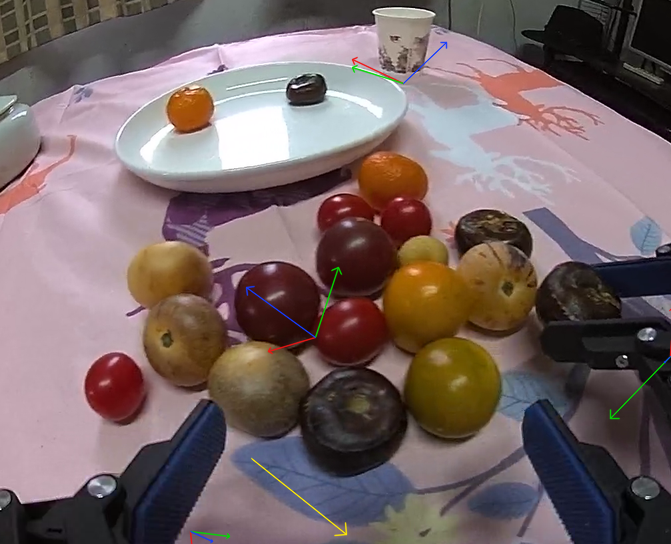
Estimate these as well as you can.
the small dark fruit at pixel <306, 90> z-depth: 14.7 inches
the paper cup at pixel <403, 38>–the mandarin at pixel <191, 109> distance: 9.6 inches
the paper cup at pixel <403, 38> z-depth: 15.9 inches
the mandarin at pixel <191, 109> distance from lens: 13.3 inches
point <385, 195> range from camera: 9.6 inches
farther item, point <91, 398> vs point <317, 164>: point <317, 164>
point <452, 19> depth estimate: 41.6 inches
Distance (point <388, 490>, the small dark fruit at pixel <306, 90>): 14.0 inches
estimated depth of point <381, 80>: 14.4 inches
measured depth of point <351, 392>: 5.9 inches
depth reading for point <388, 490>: 5.5 inches
